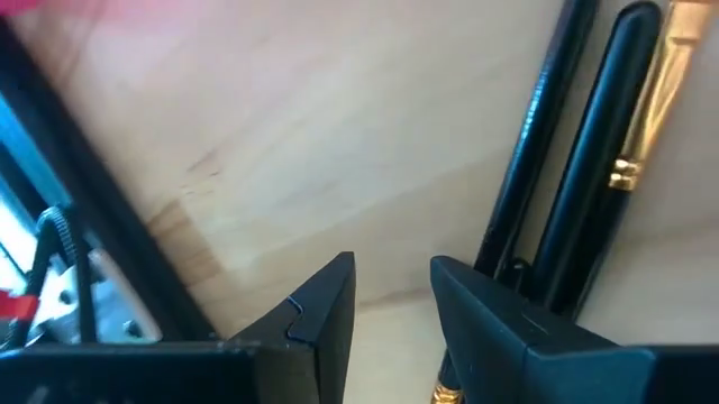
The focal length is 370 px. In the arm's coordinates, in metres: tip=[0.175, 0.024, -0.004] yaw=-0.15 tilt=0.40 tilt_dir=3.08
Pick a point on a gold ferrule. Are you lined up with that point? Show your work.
Gold ferrule: at (692, 18)
Spot straight below the gripper: (400, 262)
Gap right in the picture ≈ 0.054 m
Gap up in the picture ≈ 0.065 m
Picture right, in the arm's axes = (cos(yaw), sin(yaw)) = (cos(-0.15), sin(-0.15)) = (0.989, -0.149)
Picture up, in the arm's axes = (-sin(yaw), cos(yaw)) = (0.149, 0.989)
Move = gap right × picture right + gap up × picture up = 0.054 × (0.989, -0.149) + 0.065 × (0.149, 0.989) = (0.063, 0.056) m
Target = tip + move = (0.175, 0.024) + (0.063, 0.056) = (0.238, 0.080) m
Length of the move = √(0.063² + 0.056²) = 0.084 m
Lined up (within 0.02 m)? 0.084 ≥ 0.02, so no
